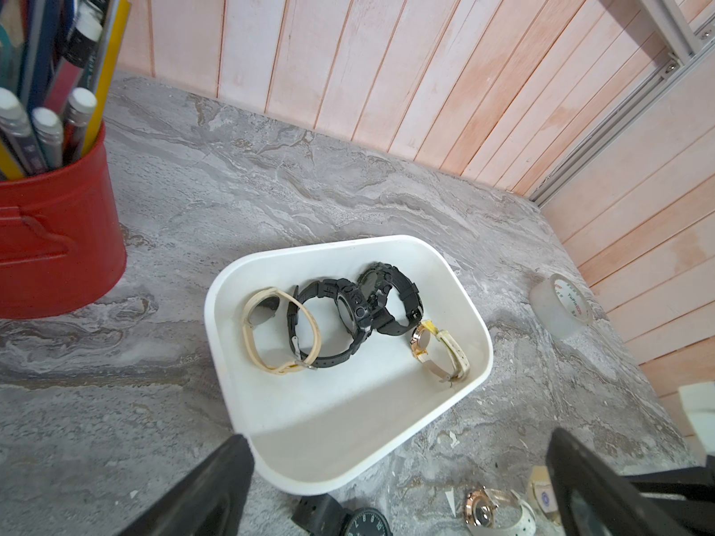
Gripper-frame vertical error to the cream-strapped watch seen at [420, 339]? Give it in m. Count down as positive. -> 0.117
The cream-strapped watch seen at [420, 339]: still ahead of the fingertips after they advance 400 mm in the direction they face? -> nope
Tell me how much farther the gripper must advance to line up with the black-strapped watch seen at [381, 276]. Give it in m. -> 0.202
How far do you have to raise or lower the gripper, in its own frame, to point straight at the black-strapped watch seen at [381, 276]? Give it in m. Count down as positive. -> 0.048
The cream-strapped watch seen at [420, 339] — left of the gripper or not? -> nope
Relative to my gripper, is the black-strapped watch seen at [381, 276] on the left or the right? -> left
